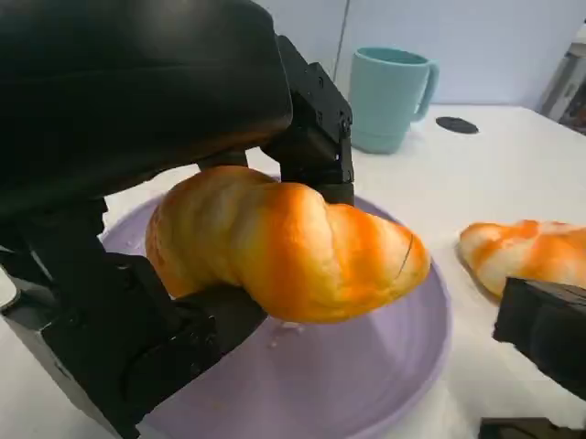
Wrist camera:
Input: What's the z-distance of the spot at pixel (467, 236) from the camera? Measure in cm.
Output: 27.4 cm.
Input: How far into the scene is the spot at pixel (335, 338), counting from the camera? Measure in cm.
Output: 20.5 cm.
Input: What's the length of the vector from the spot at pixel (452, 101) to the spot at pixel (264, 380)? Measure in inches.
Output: 23.3 in.
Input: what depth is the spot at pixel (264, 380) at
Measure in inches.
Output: 7.1 in.
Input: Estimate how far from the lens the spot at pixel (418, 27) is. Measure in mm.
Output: 502 mm.
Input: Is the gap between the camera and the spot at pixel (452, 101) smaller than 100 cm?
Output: Yes.
